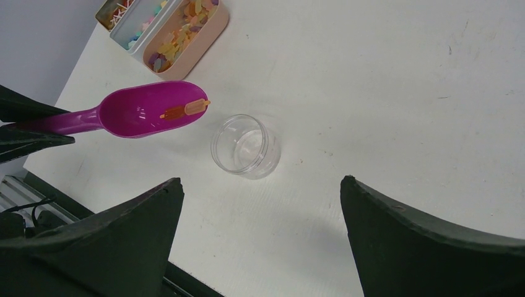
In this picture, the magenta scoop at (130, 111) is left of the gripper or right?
left
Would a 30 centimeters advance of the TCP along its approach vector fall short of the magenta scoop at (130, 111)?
No
